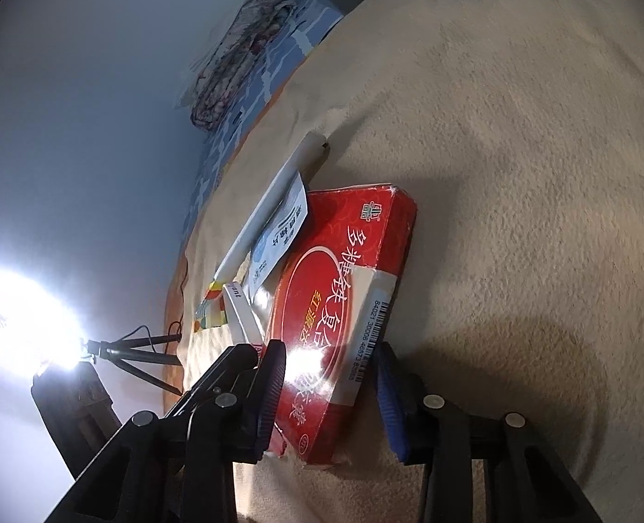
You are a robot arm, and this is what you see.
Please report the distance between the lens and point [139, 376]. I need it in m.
0.410 meters
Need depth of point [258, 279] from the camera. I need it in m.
0.181 meters
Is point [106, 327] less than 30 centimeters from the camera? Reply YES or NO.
NO
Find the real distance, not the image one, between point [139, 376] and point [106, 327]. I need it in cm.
48.5 centimeters
